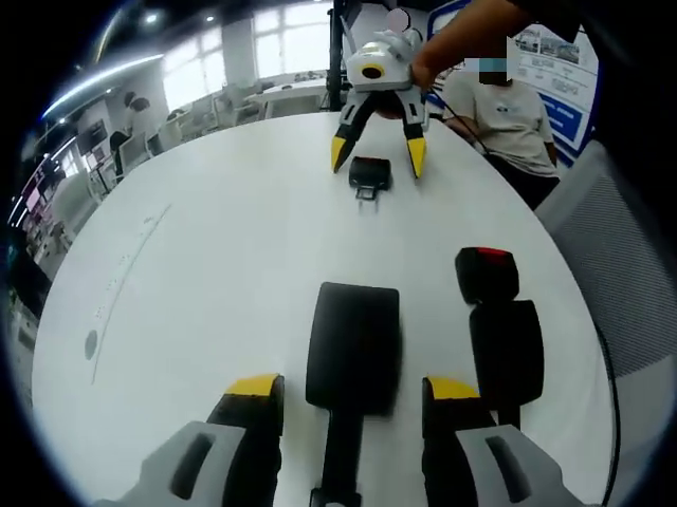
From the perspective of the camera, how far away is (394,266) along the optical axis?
0.184 meters

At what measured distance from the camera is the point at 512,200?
26.5 cm

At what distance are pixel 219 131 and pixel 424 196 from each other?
677mm

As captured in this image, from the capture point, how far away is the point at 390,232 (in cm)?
20.8

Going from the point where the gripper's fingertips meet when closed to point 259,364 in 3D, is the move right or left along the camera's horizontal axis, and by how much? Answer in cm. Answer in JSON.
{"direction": "left", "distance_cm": 6.3}

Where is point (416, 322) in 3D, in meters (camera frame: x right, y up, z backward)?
(0.048, -0.037, -0.152)

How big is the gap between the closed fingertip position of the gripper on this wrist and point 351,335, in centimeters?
2.4

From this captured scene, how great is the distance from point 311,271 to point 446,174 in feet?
0.841

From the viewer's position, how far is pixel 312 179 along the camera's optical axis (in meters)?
0.273

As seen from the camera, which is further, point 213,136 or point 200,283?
point 213,136

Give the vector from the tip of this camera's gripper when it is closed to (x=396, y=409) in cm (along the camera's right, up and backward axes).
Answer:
(2.5, -2.6, 0.0)

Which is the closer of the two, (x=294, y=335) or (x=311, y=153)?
(x=294, y=335)

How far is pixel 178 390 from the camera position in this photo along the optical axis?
0.112m

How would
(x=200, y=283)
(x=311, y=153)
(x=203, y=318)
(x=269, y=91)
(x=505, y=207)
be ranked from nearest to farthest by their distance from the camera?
(x=203, y=318) → (x=200, y=283) → (x=505, y=207) → (x=311, y=153) → (x=269, y=91)

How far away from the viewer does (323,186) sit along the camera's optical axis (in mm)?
260

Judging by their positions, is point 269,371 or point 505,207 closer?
point 269,371

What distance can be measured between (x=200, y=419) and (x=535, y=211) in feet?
1.525

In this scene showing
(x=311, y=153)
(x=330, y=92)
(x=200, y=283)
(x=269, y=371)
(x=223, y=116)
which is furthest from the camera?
(x=223, y=116)

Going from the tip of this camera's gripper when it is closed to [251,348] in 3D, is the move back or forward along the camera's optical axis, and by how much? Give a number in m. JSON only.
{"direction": "forward", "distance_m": 0.023}

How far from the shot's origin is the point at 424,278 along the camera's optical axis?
0.577 feet

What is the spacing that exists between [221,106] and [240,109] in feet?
3.185

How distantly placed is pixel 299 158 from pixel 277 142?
124 mm

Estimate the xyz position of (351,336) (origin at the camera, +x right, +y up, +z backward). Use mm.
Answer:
(2, -35, -117)

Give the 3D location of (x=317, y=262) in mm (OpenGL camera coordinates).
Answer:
(-26, 7, -186)

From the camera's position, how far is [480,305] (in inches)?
5.35

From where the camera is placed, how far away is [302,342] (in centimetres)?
14.3

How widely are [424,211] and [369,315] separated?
0.157 meters
